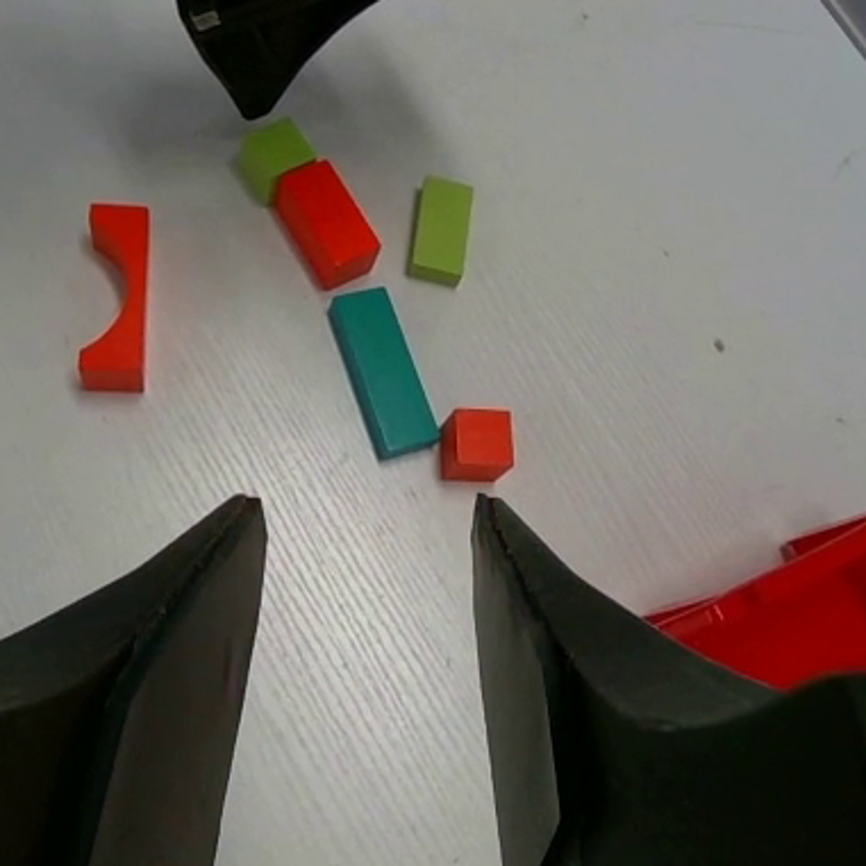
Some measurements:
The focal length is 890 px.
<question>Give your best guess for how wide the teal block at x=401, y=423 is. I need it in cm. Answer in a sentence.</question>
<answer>The teal block at x=401, y=423 is approximately 2.8 cm in width.</answer>
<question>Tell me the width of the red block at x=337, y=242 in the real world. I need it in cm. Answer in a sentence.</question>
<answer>The real width of the red block at x=337, y=242 is roughly 3.2 cm.</answer>
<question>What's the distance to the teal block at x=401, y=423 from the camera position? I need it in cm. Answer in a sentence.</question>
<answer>The distance between the camera and the teal block at x=401, y=423 comes out to 38.3 cm.</answer>
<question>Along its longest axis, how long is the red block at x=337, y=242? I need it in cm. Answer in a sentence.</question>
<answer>Taking its longest dimension, the red block at x=337, y=242 measures about 5.5 cm.</answer>
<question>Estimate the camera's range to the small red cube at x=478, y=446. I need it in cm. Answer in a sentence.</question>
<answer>The small red cube at x=478, y=446 lies at roughly 37.5 cm from the camera.</answer>
